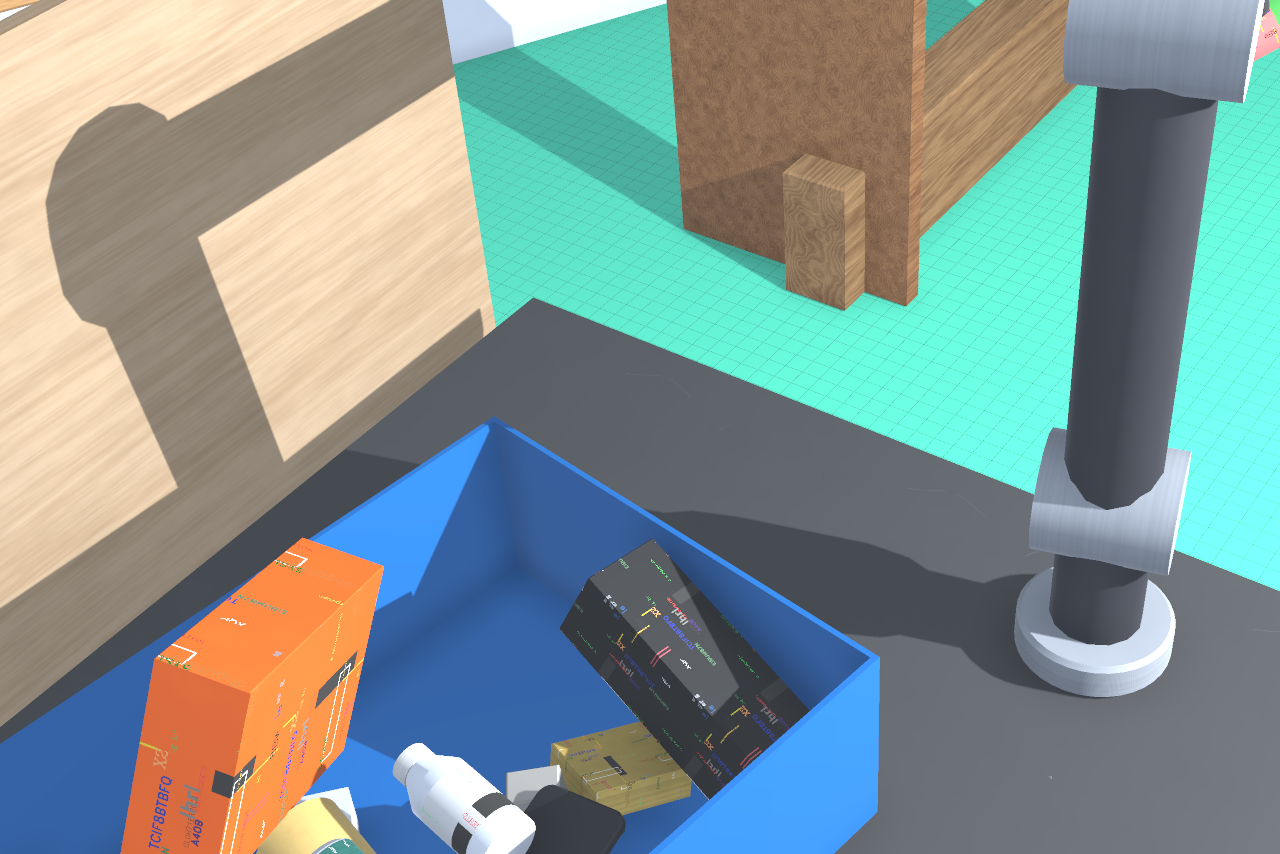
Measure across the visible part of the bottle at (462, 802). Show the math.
True span ≈ 4.8 cm
Endpoints: (436, 833), (484, 778)
Apparent span = √((484 − 436)² + (833 − 778)²) = 73 px
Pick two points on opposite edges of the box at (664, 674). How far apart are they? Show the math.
True span ≈ 9.6 cm
Endpoints: (628, 707), (726, 620)
Apparent span = √((726 − 628)² + (707 − 620)²) = 131 px
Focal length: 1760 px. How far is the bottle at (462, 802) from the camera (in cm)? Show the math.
Depth = focal length × true span ÷ apparent span = 1760 × 4.8 ÷ 73 = 115.7 cm
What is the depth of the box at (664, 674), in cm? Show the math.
Depth = focal length × true span ÷ apparent span = 1760 × 9.6 ÷ 131 = 129.0 cm
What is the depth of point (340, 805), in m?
1.293
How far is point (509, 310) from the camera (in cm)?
289.7
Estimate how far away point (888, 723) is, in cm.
136.9
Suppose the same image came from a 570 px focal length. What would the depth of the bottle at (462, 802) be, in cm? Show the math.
Depth = focal length × true span ÷ apparent span = 570 × 4.8 ÷ 73 = 37.5 cm
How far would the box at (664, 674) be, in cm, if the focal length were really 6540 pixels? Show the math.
Depth = focal length × true span ÷ apparent span = 6540 × 9.6 ÷ 131 = 479.3 cm
